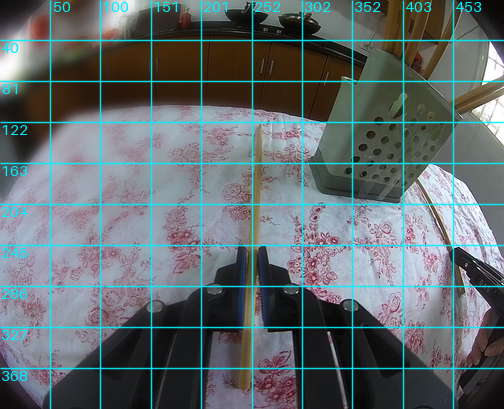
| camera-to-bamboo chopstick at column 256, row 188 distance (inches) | 6.4 |
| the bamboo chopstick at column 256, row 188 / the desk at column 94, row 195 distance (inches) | 6.1 |
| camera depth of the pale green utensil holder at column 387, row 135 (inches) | 5.0 |
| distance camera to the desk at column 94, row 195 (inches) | 5.5 |
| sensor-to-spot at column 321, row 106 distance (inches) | 48.0 |
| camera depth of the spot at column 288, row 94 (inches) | 45.8 |
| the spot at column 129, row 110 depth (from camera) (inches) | 9.9 |
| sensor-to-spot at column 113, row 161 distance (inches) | 6.8 |
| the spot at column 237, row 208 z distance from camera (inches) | 6.2 |
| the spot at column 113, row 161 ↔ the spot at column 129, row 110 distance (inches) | 5.7 |
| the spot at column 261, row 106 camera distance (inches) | 48.9 |
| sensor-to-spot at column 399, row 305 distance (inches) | 4.4 |
